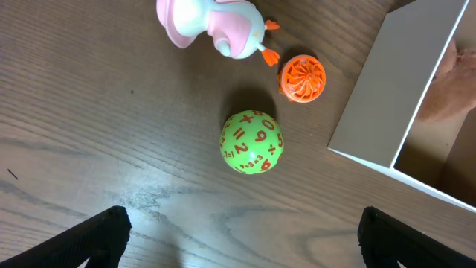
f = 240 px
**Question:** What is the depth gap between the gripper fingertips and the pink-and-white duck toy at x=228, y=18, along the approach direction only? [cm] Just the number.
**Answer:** 17.2

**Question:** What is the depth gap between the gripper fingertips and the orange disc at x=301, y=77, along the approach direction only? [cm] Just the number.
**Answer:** 19.2

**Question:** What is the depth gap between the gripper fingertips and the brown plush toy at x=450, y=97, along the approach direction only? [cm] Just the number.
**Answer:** 16.0

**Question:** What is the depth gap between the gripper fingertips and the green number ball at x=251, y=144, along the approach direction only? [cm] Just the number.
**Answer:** 12.4

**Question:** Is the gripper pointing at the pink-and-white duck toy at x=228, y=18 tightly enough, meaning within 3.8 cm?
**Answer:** No.

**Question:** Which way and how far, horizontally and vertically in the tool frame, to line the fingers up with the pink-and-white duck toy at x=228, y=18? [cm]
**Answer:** 0.9 to the left, 7.1 up

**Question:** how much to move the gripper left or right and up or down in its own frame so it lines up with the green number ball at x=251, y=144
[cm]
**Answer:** 1.2 to the right, 3.4 down

